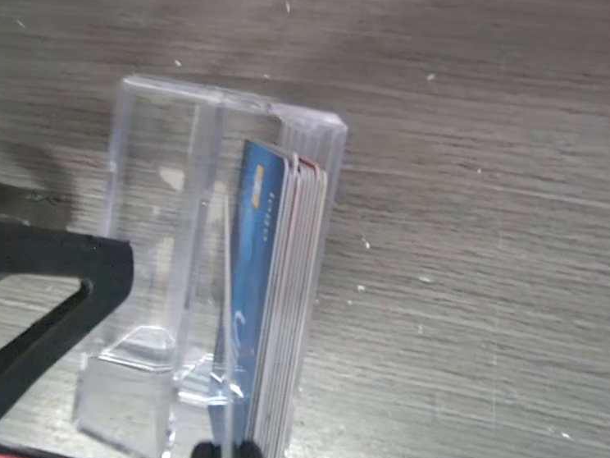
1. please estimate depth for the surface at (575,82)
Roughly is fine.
7in
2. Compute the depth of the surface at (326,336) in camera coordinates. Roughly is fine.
8in
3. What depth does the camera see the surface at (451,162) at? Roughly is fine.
8in
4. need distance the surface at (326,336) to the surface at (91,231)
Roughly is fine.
4in
